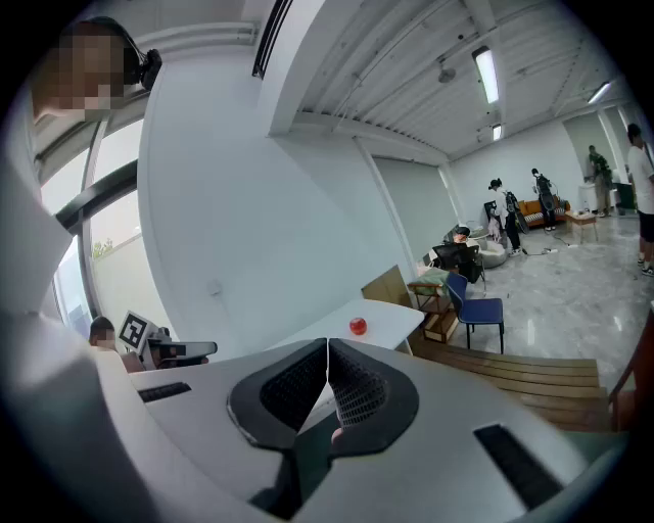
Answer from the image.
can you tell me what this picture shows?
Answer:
a fisheye view from a gripper with black jaws, looking over a white table into a bright room with chairs, a wooden bench and several people in the background.
What distance is there between the apple at x=358, y=325 and the spot at x=390, y=149?
Answer:
2.81 meters.
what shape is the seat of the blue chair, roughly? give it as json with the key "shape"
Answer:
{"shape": "square"}
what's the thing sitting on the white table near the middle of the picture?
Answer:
a red apple
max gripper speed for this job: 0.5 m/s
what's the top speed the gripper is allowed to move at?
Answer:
0.5 m/s
